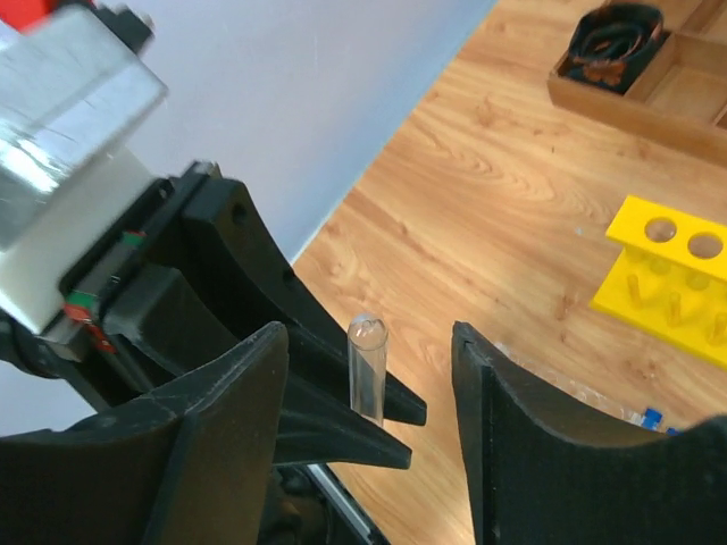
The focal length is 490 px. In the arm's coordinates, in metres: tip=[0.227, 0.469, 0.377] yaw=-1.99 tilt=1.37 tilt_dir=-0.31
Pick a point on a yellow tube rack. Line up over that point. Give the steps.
Yellow tube rack: pixel (705, 292)
Where the gripper would land: (565, 458)
Gap right in the image ≈ 0.138 m
Gap up in the image ≈ 0.123 m
Image right, in the arm's axes = (cos(yaw), sin(yaw)) = (cos(-1.99), sin(-1.99)) = (-0.407, -0.913)
Image up, in the arm's axes = (-sin(yaw), cos(yaw)) = (0.913, -0.407)
Move = gap right · image right + gap up · image up = 0.138 · (-0.407, -0.913) + 0.123 · (0.913, -0.407) = (0.056, -0.176) m
Goal = tip + move = (0.227, 0.469) + (0.056, -0.176) = (0.283, 0.293) m
Length of the move = √(0.056² + (-0.176)²) = 0.185 m
Lined up to begin with (within 0.02 m)? 0.185 ≥ 0.02, so no
